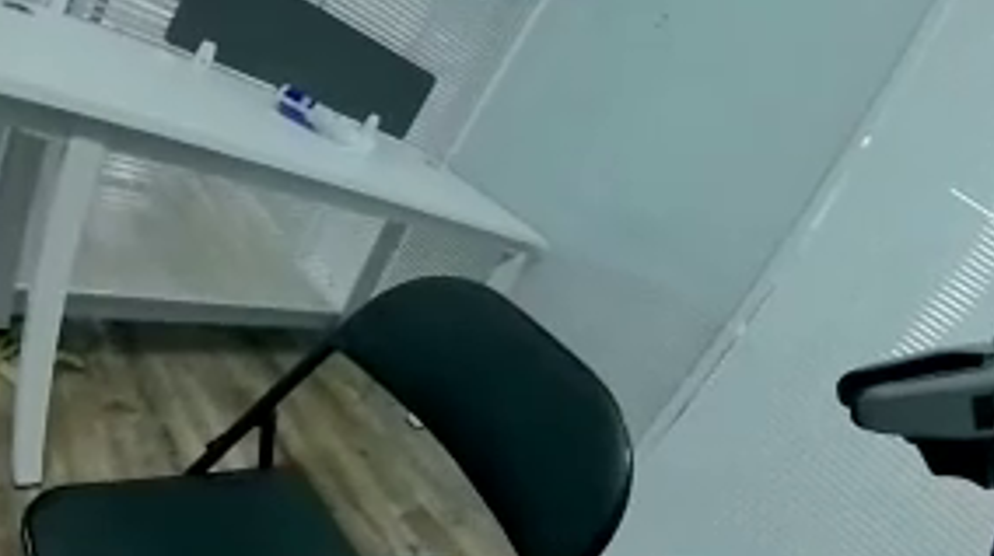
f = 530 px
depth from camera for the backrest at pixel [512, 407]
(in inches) 23.2
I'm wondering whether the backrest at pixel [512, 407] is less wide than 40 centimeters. Yes
